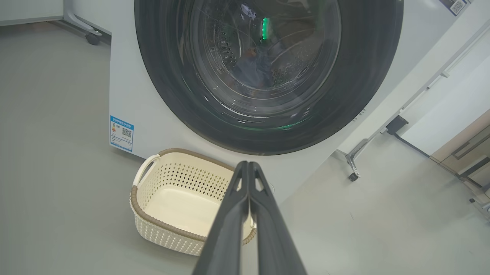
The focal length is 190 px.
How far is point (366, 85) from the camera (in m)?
0.333
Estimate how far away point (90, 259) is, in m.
0.316
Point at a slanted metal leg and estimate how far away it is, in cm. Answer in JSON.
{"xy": [354, 151], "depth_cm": 114.6}
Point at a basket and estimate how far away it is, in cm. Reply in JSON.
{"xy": [177, 193], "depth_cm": 49.1}
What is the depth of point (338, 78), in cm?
35.9
